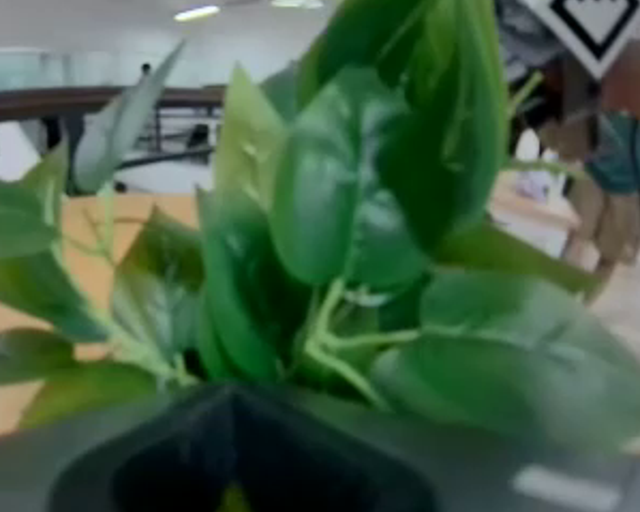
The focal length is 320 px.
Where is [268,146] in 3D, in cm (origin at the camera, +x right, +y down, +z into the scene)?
(-1.6, -3.7, 10.5)

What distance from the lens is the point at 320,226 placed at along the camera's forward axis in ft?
0.366

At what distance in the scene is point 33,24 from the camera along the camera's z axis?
9.360 feet

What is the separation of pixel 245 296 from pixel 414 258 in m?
0.063

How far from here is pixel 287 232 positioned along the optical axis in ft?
0.364

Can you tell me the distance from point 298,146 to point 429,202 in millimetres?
51

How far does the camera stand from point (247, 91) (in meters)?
0.097

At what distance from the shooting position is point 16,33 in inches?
106.49

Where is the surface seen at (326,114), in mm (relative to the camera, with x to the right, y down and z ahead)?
(4, -48, 107)

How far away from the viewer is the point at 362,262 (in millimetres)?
117

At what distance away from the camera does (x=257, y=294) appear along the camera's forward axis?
0.121 meters

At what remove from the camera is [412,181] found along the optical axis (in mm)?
115

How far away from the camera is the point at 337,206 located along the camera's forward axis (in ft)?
0.366

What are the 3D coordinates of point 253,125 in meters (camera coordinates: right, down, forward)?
(-0.021, -0.045, 0.103)
